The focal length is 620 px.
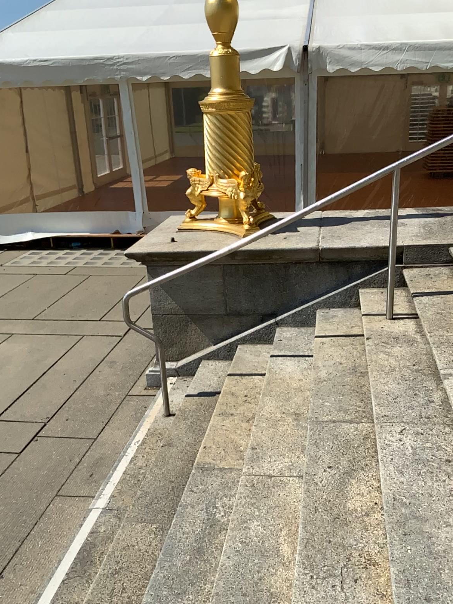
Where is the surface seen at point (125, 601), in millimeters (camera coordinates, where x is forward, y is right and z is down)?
(2494, -409, 1209)

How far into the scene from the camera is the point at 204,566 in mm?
2463

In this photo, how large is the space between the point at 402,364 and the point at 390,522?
1273 millimetres

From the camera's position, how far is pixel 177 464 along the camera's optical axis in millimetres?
3440

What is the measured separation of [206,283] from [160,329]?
546 mm

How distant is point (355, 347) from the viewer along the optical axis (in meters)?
3.72

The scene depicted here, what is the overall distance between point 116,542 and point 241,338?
208 centimetres

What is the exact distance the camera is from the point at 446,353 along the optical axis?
2.95m

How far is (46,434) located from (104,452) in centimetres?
57

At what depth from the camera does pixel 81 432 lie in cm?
444

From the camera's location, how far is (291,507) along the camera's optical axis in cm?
251

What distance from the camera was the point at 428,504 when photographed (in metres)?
2.08

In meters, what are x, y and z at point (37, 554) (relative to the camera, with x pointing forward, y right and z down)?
(3.17, -0.96, 1.29)

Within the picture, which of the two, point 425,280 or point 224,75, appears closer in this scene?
point 425,280

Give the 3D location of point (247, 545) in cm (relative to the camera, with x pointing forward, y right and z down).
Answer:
(242, 8, 96)

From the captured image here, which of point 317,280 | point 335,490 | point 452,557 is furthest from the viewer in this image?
point 317,280

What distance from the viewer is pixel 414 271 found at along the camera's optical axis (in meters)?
4.18

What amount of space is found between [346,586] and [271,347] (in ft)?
8.41

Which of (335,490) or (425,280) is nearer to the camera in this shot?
(335,490)

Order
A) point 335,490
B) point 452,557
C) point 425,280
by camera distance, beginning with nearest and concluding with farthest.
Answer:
point 452,557 → point 335,490 → point 425,280

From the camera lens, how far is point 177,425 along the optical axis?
12.6ft

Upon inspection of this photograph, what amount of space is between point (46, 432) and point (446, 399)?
292 centimetres
